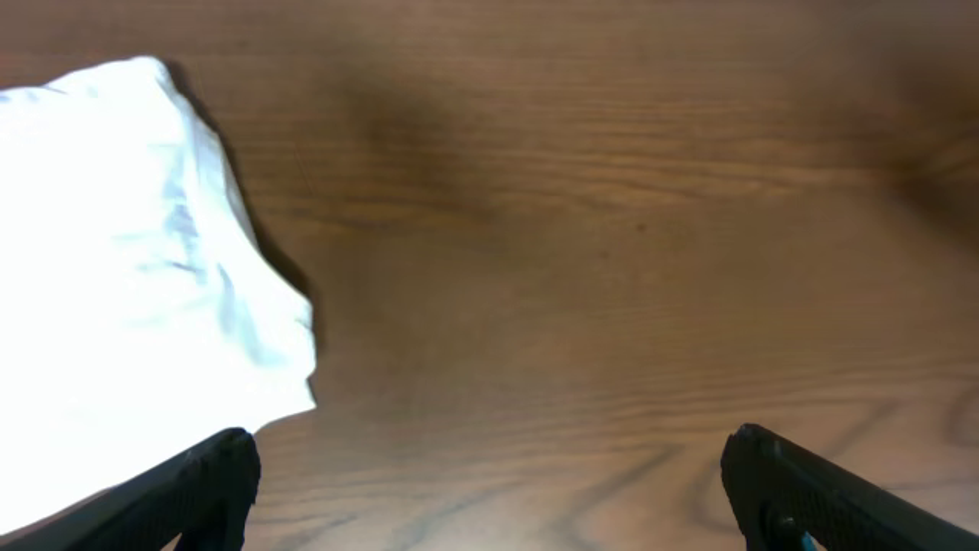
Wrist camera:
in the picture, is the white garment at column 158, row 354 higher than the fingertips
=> yes
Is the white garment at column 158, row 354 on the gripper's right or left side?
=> left
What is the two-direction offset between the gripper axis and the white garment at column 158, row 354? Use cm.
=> 17.0 to the left / 7.5 down
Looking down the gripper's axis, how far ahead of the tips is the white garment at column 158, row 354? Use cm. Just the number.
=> 13.7
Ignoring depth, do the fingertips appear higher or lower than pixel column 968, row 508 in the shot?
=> higher
